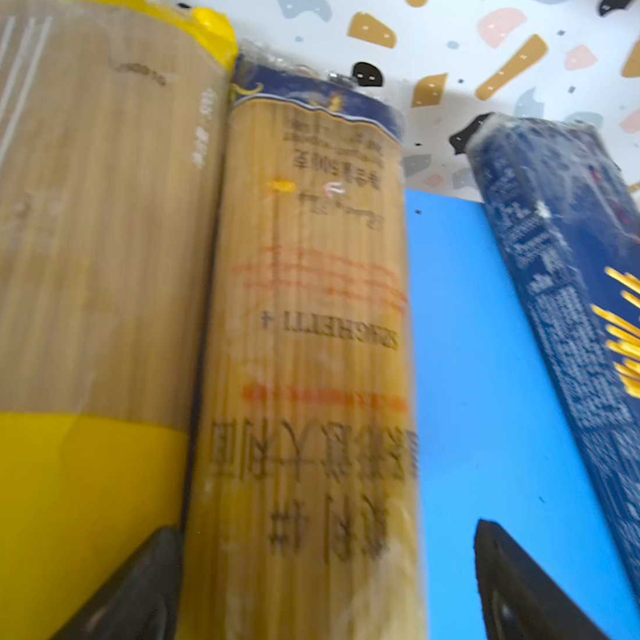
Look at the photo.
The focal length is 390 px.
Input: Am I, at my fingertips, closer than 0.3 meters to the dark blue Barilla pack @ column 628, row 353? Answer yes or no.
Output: Yes
